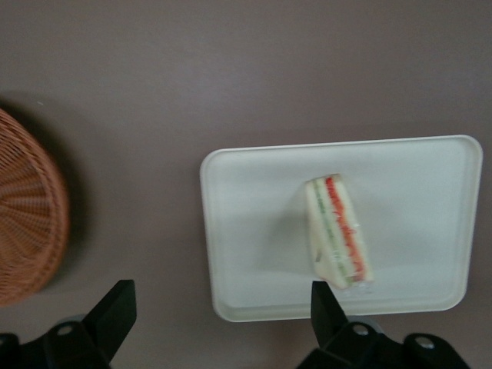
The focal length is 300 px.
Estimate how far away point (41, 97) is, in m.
0.387
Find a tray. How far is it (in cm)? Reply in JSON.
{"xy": [254, 231], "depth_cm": 43.0}
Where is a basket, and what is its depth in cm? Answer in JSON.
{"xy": [27, 223], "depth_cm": 41.4}
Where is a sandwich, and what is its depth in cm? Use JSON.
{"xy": [338, 231], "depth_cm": 36.7}
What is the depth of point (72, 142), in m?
0.401
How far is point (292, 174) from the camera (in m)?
0.410
